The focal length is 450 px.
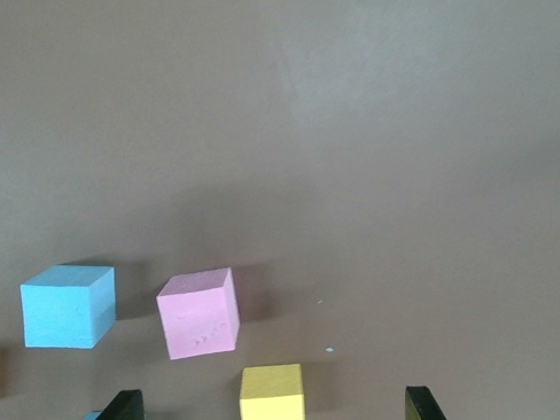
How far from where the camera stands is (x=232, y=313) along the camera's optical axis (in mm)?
420

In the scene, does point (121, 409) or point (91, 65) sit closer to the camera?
point (121, 409)

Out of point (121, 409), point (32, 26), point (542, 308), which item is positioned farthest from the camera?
point (542, 308)

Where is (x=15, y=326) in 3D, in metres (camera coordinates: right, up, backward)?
(-0.271, -0.120, -0.461)

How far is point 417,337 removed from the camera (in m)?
0.465

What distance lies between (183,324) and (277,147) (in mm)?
186

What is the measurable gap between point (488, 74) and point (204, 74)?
0.268 meters

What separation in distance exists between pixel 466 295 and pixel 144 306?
0.338 metres

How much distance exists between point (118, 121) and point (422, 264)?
13.00 inches

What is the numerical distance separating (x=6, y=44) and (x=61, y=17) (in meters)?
0.055

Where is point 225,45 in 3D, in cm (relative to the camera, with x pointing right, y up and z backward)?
(-4.9, 15.0, -41.7)

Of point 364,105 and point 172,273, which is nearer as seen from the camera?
point 364,105

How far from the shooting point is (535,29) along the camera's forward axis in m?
0.412

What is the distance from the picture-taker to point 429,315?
460 millimetres

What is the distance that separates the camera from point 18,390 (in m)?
0.472

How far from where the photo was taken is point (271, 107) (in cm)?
42.6

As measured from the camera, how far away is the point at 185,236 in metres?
0.446

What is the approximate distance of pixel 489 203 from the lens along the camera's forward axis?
0.440m

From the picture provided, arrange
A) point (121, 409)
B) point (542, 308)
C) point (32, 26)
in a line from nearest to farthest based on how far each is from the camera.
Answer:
point (121, 409)
point (32, 26)
point (542, 308)

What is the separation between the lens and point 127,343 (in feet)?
1.528

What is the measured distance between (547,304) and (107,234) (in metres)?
0.467

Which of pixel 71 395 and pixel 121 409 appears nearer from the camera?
pixel 121 409

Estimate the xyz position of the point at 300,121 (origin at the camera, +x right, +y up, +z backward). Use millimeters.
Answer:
(20, 84, -427)
